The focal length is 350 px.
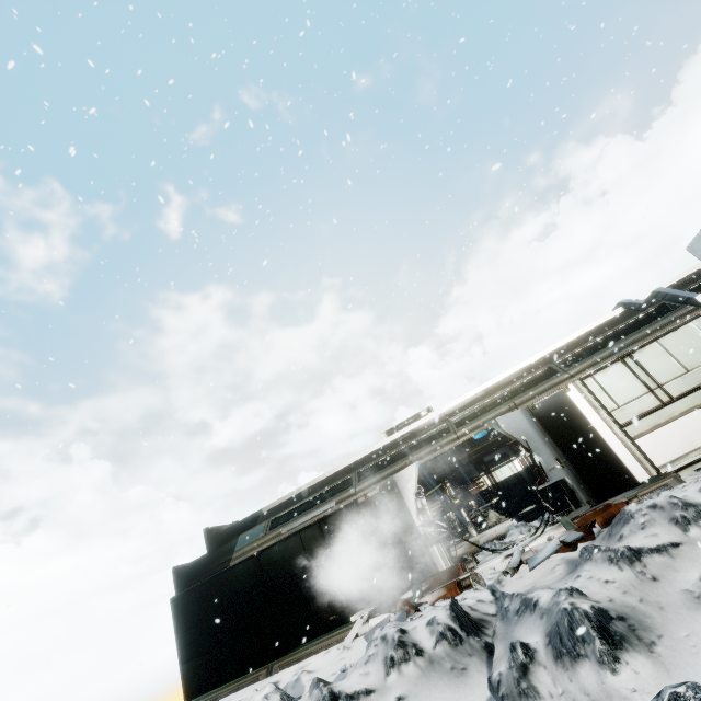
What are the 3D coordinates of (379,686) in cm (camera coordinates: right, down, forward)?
(43, 501, 523)

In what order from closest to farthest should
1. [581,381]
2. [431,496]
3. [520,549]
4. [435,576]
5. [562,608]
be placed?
[562,608]
[520,549]
[435,576]
[581,381]
[431,496]

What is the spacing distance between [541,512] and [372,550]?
8.13m

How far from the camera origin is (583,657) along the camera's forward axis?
4.12 meters

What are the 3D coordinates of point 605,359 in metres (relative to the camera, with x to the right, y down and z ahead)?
(6.99, 0.26, 9.62)

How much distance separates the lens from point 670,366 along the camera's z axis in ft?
28.6

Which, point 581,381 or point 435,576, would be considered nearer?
point 435,576

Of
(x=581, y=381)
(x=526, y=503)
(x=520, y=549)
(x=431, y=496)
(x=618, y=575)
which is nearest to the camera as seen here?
(x=618, y=575)

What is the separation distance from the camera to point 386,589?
9.38m

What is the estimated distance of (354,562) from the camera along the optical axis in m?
9.89

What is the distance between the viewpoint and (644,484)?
7883 millimetres

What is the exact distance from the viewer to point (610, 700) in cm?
373

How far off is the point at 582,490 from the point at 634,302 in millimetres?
6989

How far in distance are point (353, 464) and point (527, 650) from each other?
9415mm

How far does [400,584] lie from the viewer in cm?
950

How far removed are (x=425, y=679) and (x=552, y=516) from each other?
5.99 m

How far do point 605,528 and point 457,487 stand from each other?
953 cm

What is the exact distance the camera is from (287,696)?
21.1 ft

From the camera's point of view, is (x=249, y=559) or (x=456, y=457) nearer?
(x=249, y=559)

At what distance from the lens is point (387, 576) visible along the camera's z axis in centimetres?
966

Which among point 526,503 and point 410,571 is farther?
point 526,503

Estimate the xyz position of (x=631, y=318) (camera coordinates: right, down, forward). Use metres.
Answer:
(8.35, -0.96, 10.42)

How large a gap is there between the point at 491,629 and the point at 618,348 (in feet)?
25.9
